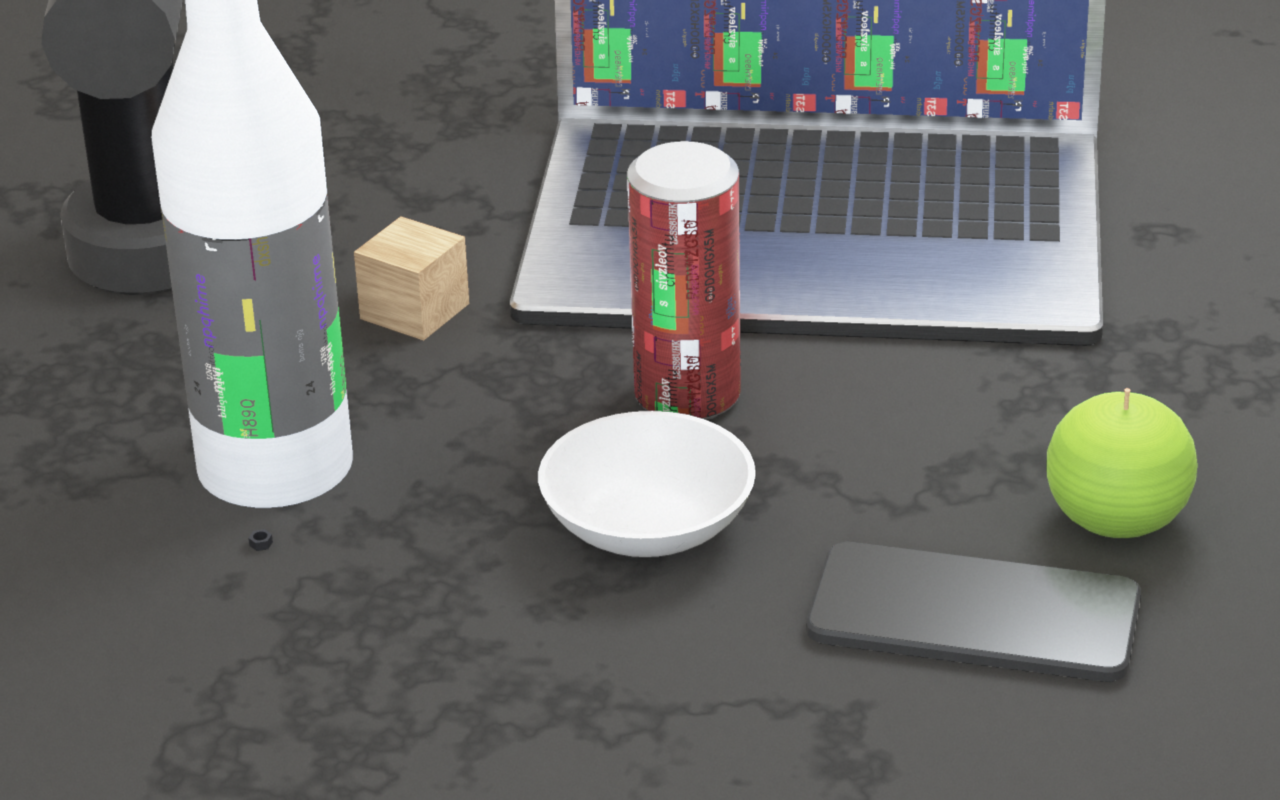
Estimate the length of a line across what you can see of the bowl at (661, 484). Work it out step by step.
Actual span ≈ 9.9 cm
Edges: (539, 484), (752, 484)
Apparent span = 752 - 539 = 213 px
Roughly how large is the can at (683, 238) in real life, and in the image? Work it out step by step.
Actual span ≈ 13.5 cm
Edges: (682, 142), (685, 414)
Apparent span = √((685 - 682)² + (414 - 142)²) = 272 px
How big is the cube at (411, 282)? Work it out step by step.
Actual span ≈ 6.5 cm
Edges: (407, 219), (415, 337)
Apparent span = √((415 - 407)² + (337 - 219)²) = 118 px
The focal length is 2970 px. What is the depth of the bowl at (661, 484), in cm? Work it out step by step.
Depth = focal length · actual span / apparent span = 2970 · 9.9 / 213 = 138.0 cm
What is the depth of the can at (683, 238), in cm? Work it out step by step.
Depth = focal length · actual span / apparent span = 2970 · 13.5 / 272 = 147.4 cm
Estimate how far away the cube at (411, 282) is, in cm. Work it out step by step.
Depth = focal length · actual span / apparent span = 2970 · 6.5 / 118 = 163.6 cm
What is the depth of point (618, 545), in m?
1.354
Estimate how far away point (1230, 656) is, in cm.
131.2
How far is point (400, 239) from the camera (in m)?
1.544
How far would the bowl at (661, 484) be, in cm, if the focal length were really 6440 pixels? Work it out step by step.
Depth = focal length · actual span / apparent span = 6440 · 9.9 / 213 = 299.3 cm
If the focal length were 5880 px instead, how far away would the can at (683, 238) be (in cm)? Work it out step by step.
Depth = focal length · actual span / apparent span = 5880 · 13.5 / 272 = 291.8 cm
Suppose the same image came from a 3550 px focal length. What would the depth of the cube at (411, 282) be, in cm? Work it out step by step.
Depth = focal length · actual span / apparent span = 3550 · 6.5 / 118 = 195.6 cm
